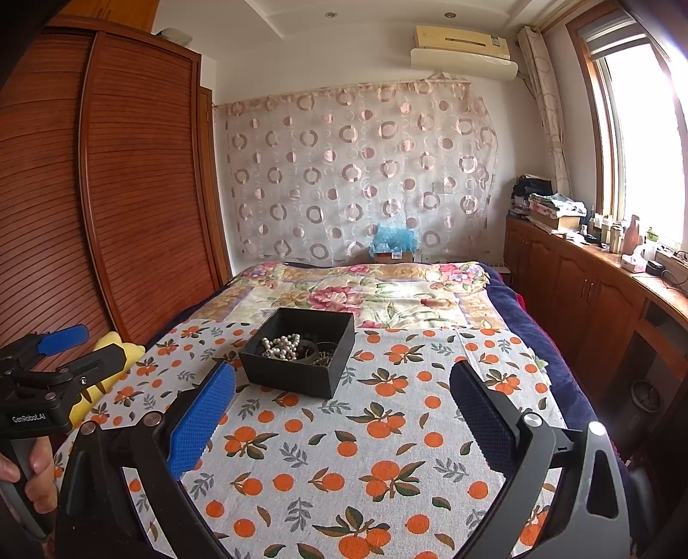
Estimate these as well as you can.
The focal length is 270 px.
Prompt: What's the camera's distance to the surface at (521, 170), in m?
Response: 1.66

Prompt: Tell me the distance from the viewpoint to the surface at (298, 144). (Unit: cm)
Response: 189

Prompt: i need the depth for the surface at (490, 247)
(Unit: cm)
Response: 196

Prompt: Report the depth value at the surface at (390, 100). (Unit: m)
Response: 1.65

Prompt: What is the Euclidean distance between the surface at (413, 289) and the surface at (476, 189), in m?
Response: 1.20

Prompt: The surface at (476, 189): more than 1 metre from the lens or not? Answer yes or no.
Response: Yes.

